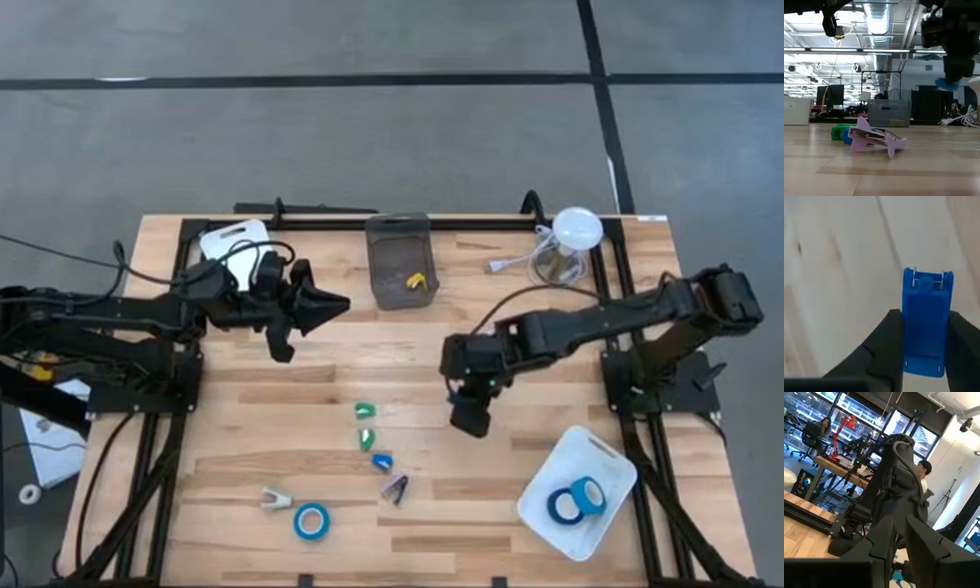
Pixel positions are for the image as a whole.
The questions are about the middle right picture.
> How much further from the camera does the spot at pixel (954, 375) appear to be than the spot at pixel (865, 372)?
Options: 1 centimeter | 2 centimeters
2 centimeters
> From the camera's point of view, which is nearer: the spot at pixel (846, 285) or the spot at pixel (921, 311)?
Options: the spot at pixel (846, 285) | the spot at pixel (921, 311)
the spot at pixel (921, 311)
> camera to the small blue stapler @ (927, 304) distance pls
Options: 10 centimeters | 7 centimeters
10 centimeters
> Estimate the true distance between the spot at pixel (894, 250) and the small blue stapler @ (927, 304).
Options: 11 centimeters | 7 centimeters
11 centimeters
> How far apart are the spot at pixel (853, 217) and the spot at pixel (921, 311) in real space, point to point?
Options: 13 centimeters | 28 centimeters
13 centimeters
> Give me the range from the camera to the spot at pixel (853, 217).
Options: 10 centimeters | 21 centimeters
21 centimeters
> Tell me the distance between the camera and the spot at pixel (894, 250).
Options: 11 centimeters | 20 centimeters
20 centimeters
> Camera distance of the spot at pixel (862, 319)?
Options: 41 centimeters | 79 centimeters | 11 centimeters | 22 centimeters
22 centimeters
